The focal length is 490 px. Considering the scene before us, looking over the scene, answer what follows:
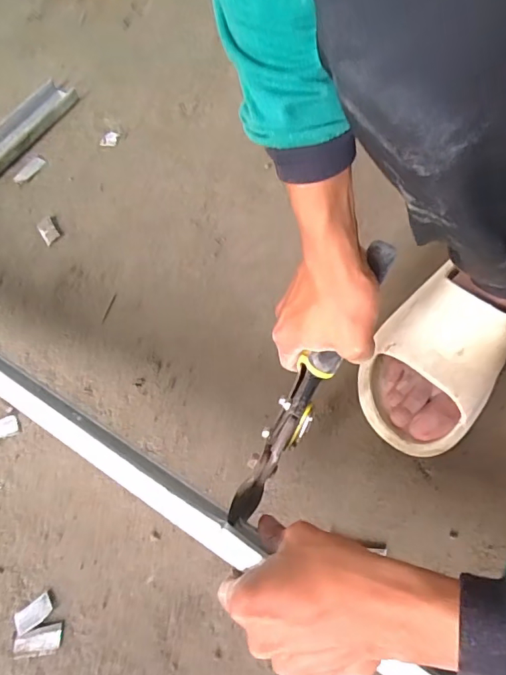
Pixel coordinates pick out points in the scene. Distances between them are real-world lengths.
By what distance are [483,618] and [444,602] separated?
0.062 ft

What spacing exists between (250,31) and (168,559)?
0.405 meters

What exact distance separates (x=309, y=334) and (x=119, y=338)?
26.3cm

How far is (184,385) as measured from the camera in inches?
19.77

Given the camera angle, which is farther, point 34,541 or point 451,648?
point 34,541

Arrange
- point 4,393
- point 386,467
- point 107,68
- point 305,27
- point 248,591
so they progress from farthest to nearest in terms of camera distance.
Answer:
point 107,68 → point 386,467 → point 4,393 → point 248,591 → point 305,27

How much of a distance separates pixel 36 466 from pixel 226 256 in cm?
29.9

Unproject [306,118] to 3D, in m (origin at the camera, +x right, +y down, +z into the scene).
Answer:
(0.028, -0.114, 0.253)

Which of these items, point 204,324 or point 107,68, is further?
point 107,68

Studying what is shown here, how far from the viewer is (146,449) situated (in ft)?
1.582

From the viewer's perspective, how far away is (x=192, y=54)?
707 millimetres

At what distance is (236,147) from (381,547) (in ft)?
1.601

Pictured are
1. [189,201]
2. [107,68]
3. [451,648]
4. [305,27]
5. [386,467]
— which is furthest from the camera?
[107,68]

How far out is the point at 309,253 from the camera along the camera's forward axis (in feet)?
1.060

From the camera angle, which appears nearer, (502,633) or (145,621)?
(502,633)

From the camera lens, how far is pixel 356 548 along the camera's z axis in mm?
285

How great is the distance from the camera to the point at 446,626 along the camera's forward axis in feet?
0.818

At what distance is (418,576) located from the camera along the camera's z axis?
26.3 centimetres

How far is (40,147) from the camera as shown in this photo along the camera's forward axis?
0.660 m

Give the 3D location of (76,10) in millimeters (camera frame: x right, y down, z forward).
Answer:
(-288, -532, 795)

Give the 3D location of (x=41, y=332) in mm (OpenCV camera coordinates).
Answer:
(-232, -5, 534)

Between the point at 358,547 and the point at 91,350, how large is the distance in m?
0.354

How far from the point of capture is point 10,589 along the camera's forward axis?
426 mm
